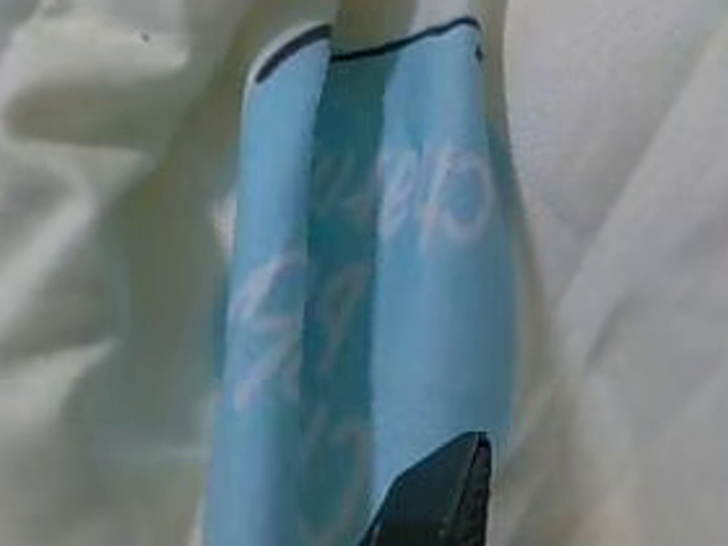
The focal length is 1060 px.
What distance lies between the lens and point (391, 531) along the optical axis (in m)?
0.085

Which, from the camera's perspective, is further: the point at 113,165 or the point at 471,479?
the point at 113,165

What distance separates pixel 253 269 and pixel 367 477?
30 millimetres

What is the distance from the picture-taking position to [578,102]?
0.157 meters

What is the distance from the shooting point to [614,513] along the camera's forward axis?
130mm

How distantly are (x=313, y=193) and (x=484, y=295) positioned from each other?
0.026 m

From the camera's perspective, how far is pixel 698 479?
130mm

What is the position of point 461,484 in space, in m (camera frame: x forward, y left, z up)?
(0.092, -0.009, -0.019)

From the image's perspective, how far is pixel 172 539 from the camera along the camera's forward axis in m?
0.142

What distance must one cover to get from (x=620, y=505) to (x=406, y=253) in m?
0.043

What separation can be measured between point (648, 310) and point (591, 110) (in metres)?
0.034

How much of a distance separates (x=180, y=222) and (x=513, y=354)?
0.049 m

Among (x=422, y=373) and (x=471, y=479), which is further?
(x=422, y=373)

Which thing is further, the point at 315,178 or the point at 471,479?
the point at 315,178

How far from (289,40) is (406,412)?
0.168 feet

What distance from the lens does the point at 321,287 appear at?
0.141 metres

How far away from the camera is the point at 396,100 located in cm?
14.9

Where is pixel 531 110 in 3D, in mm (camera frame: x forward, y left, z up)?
(160, -26, 25)

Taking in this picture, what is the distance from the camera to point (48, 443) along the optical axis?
0.448 ft

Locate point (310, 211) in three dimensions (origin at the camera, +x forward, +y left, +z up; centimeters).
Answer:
(14.1, 0.6, 0.8)

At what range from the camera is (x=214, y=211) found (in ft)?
0.499
